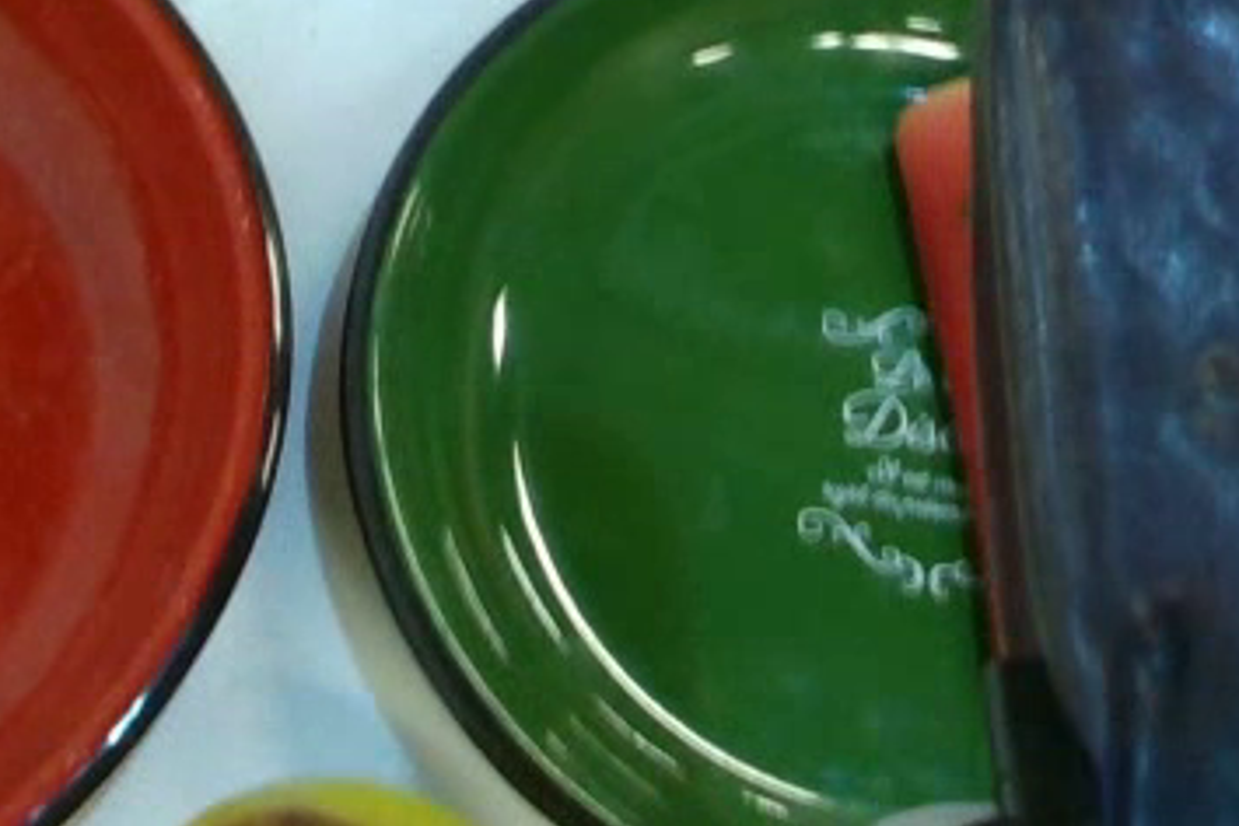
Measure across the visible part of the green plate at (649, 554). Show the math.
Actual size ≈ 11.7 cm
Edge pixels: (344, 397), (932, 383)
Size in the image = √((932 − 344)² + (397 − 383)²) = 588 px
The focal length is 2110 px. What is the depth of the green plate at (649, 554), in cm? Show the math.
Distance = focal length × actual size / size in the image = 2110 × 11.7 / 588 = 42.0 cm
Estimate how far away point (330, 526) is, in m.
0.396
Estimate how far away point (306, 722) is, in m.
0.381
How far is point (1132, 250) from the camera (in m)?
0.163
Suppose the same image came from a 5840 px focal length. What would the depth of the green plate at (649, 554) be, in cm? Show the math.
Distance = focal length × actual size / size in the image = 5840 × 11.7 / 588 = 116.2 cm
